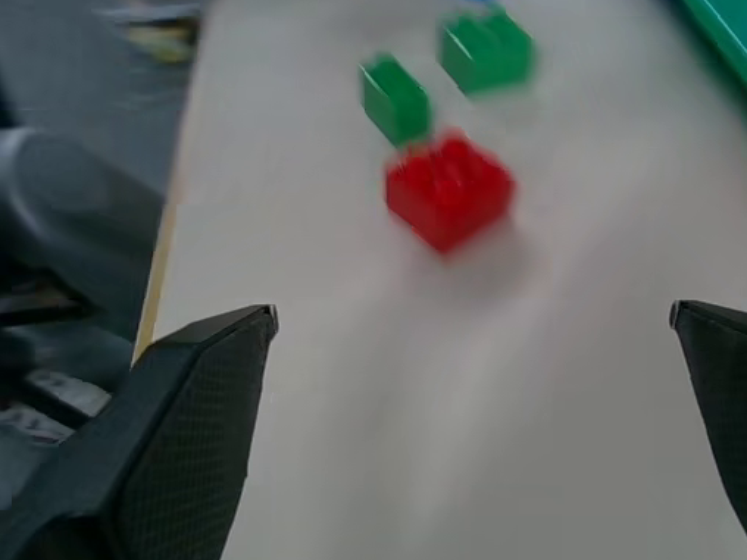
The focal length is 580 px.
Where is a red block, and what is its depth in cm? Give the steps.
Location: (447, 190)
Edges: (407, 149), (485, 227)
Apparent span = sqrt((485 - 407)^2 + (227 - 149)^2) = 110 px
Physical span: about 3.7 cm
Depth = focal length * physical span / apparent span = 580 * 3.7 / 110 = 19.5 cm
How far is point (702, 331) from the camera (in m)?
0.09
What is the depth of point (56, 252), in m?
0.36
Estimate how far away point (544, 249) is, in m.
0.20
